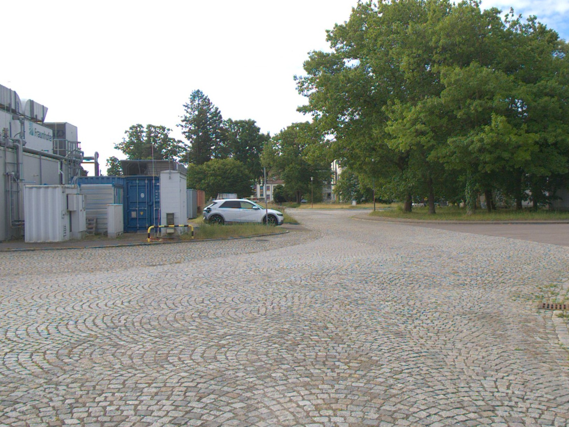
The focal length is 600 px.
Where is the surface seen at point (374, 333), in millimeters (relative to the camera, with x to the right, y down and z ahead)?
(1086, 1372, 7201)

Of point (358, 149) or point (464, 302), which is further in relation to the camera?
point (358, 149)

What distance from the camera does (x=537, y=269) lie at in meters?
13.3

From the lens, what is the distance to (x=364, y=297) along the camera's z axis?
10078 millimetres

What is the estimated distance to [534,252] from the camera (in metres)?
16.8

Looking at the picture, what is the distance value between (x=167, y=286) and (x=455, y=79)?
27673mm

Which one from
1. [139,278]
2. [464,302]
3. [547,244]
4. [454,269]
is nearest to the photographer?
[464,302]

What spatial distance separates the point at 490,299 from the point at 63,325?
6628 mm

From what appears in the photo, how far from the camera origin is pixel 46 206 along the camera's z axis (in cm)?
2285

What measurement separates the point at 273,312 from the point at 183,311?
1.32 m

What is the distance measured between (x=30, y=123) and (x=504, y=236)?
21193mm

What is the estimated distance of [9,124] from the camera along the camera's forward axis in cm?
2538

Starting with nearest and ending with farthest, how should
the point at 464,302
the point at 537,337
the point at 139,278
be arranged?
the point at 537,337
the point at 464,302
the point at 139,278

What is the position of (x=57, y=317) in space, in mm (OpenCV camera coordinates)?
(-3084, 1346, 8328)

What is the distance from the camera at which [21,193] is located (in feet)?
81.5

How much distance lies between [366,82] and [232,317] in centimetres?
3650

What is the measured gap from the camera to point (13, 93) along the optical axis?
2613 cm

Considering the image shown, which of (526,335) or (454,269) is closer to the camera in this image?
(526,335)

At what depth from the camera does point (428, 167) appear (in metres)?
45.9

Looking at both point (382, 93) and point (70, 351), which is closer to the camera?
point (70, 351)

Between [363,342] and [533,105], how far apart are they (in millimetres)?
32002

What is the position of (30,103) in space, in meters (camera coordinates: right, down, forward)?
(-11.87, -4.90, 28.56)

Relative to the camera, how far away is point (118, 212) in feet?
82.3
